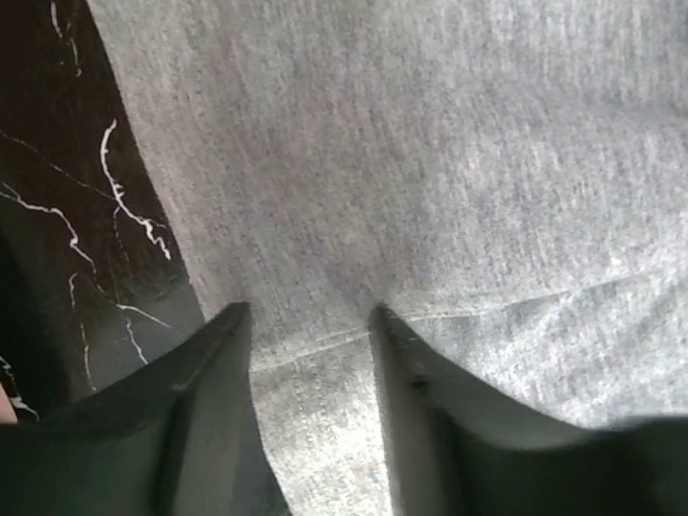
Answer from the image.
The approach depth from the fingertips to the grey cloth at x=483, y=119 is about 1.0 in.
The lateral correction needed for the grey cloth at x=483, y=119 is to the right.
